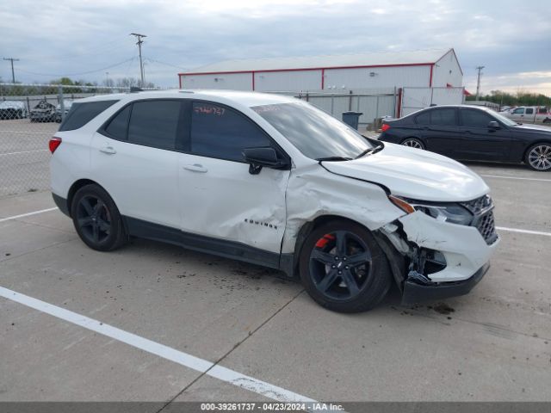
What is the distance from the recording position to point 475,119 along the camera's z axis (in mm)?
11047

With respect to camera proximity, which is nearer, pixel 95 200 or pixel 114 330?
pixel 114 330

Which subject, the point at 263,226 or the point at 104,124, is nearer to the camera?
the point at 263,226

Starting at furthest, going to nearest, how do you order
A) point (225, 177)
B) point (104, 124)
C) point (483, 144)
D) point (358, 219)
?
point (483, 144)
point (104, 124)
point (225, 177)
point (358, 219)

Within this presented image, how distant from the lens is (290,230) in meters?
3.90

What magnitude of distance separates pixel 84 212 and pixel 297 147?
2.81 metres

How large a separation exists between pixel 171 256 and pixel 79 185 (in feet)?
4.52

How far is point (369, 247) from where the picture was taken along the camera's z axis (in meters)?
3.55

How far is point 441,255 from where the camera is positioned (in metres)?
3.45

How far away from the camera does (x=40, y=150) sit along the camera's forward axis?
14.6 metres

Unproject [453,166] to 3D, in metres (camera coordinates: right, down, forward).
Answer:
(1.66, -0.37, 4.25)

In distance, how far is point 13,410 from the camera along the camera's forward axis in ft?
8.73

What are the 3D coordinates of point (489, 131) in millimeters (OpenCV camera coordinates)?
(5092, -1793, 10836)

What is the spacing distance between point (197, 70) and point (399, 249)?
43398 millimetres

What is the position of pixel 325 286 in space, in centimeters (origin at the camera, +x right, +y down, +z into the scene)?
(42, 67, 382)

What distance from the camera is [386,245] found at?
3.48 metres

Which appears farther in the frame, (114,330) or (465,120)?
(465,120)

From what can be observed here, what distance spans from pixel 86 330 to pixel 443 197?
293cm

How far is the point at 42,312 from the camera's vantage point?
12.6ft

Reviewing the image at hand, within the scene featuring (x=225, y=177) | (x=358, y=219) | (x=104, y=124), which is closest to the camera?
(x=358, y=219)

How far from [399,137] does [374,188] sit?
8904 mm

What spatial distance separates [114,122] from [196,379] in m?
3.19

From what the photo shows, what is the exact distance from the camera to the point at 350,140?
15.3 ft
